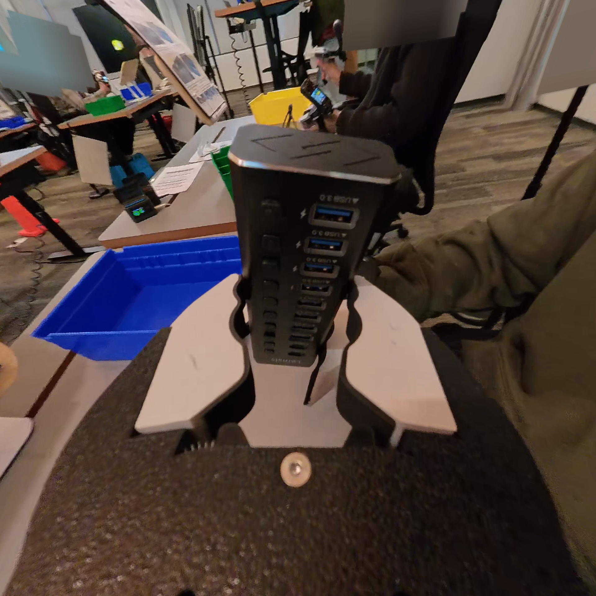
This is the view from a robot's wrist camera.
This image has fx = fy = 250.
Guess how far the tabletop at (193, 209) is from the lens. I need it in centimeters.
76.9
Guess how far pixel (63, 350) is from the lens. I need it in centimeters.
48.6
Guess how far pixel (304, 241) is from the lens. I need it in centimeters.
9.6
Guess how far pixel (488, 130) is from the lens. I need it in centimeters.
257.4
